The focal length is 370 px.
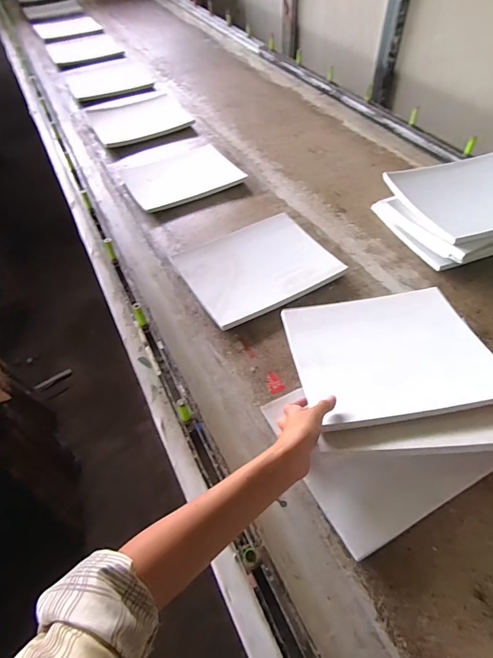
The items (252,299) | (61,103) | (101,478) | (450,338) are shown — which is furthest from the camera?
(101,478)

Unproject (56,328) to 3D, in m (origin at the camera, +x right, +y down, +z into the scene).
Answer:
(-0.876, -0.001, 1.710)

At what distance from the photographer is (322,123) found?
111.8 cm

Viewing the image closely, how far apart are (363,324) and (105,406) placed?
1.290 meters

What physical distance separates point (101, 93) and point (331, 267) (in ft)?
3.799

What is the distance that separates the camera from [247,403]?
22.08 inches

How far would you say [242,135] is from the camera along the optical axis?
1.073m

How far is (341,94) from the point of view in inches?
46.41

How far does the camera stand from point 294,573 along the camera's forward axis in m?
0.430

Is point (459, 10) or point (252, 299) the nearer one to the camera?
point (252, 299)

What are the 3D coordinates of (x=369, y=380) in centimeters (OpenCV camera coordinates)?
(17.5, 7.3, 52.7)

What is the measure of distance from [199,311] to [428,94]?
1281 millimetres

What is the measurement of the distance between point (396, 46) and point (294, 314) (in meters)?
1.325

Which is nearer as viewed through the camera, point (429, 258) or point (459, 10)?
point (429, 258)

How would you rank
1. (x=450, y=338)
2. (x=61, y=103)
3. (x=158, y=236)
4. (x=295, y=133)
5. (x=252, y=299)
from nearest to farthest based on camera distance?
1. (x=450, y=338)
2. (x=252, y=299)
3. (x=158, y=236)
4. (x=295, y=133)
5. (x=61, y=103)

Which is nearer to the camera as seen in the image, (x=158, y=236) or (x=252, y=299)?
(x=252, y=299)

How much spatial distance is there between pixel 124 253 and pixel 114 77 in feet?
3.366

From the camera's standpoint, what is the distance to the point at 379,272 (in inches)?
28.07

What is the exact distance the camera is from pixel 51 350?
1664mm

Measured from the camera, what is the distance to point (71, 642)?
0.259 m

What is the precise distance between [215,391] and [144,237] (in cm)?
42.4

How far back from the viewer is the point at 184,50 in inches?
61.40

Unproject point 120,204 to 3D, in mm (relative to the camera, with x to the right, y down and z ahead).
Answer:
(-306, -303, 903)
